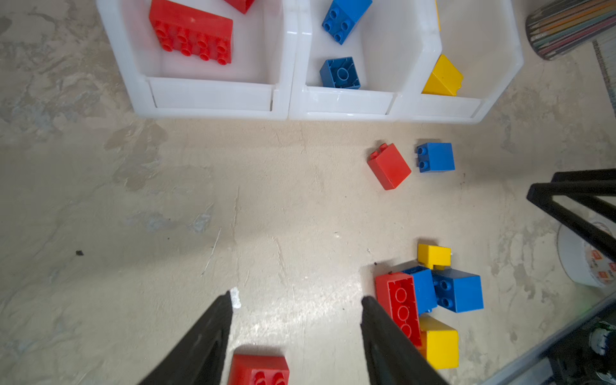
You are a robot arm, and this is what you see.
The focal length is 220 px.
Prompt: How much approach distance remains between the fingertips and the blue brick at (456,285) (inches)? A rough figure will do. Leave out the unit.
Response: 4

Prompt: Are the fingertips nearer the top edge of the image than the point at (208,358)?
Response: yes

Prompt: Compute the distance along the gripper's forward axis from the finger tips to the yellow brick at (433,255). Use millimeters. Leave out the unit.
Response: 119

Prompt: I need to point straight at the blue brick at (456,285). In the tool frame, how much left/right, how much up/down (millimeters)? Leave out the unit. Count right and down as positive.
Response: [+167, +98]

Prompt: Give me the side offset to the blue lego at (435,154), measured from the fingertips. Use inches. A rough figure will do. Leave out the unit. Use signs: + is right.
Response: +7

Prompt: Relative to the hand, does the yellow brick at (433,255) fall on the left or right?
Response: right

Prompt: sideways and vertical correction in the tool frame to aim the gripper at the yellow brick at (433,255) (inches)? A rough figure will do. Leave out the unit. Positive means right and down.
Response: [+6, +3]

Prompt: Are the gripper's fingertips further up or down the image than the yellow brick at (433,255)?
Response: down

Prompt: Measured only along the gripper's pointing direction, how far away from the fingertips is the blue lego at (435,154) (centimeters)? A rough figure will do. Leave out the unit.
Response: 18

